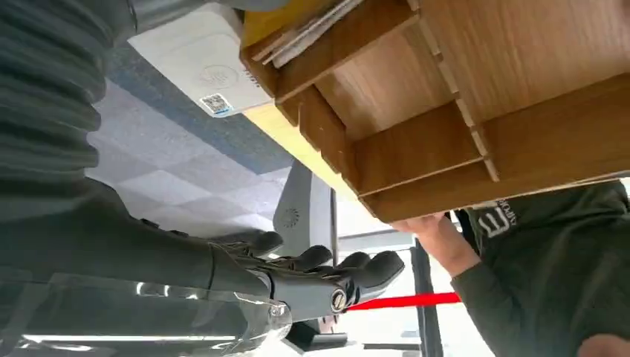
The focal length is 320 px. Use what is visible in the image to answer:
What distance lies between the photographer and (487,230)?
889 mm

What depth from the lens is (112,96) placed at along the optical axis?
151.2cm

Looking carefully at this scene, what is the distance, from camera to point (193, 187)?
8.022 ft

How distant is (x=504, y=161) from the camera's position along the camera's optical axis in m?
0.24

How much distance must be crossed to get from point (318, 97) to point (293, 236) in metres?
1.18

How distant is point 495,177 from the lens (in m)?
0.23

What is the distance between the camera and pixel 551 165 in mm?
223

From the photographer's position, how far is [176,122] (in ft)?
5.60

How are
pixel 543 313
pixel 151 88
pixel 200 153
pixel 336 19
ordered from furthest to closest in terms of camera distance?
1. pixel 200 153
2. pixel 151 88
3. pixel 543 313
4. pixel 336 19

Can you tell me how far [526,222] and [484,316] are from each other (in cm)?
25.8

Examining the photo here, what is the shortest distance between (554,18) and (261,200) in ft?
8.49

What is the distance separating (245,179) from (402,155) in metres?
2.17

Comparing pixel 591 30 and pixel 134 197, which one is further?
pixel 134 197

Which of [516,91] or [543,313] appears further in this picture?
[543,313]

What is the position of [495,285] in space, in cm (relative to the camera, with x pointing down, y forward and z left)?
(26.2, 80.0, -45.2)

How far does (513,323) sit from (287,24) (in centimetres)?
87.9

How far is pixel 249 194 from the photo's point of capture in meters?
2.59

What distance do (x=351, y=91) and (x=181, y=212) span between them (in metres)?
2.92

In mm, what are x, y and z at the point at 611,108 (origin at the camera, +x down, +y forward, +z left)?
(-49, 217, -201)

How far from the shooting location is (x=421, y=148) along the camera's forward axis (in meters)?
0.25

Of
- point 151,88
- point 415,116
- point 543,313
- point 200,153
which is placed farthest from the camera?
point 200,153

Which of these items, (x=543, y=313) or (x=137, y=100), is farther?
(x=137, y=100)

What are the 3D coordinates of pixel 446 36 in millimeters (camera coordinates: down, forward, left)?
(-94, 208, -85)
